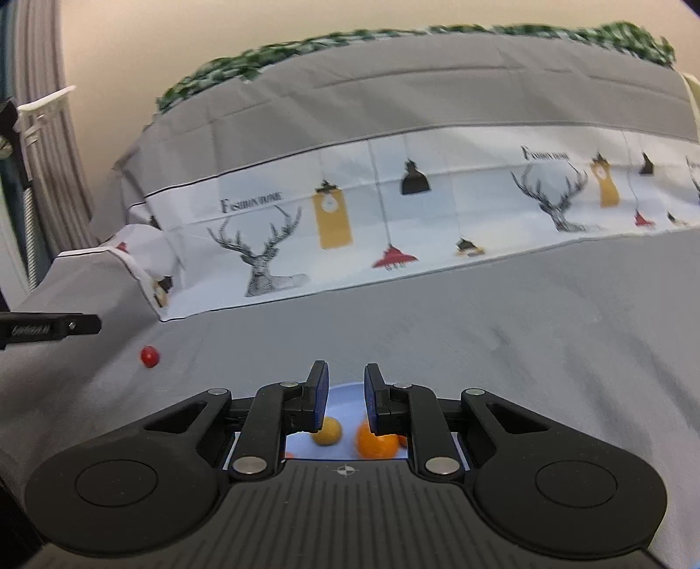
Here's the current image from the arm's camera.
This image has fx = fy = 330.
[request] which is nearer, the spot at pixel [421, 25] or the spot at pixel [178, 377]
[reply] The spot at pixel [178, 377] is closer.
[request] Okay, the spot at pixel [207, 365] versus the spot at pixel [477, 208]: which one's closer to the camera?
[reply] The spot at pixel [207, 365] is closer.
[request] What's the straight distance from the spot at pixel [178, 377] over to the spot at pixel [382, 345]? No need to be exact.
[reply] Straight line: 28 centimeters.
